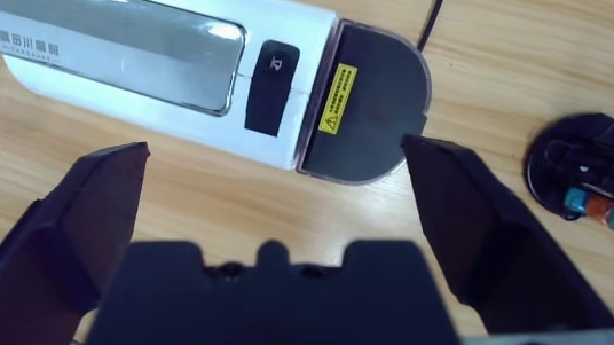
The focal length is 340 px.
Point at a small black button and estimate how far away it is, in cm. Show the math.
Pixel: (270, 83)
Opposite edges: (258, 130), (281, 44)
Apparent size = sqrt((281 - 258)^2 + (130 - 44)^2) = 89 px
True size: about 4.6 cm
Depth = focal length * true size / apparent size = 340 * 4.6 / 89 = 17.6 cm
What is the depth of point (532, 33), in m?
0.345
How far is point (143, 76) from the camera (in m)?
0.191
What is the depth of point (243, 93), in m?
0.181
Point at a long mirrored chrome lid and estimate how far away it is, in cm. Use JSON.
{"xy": [164, 53], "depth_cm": 18.5}
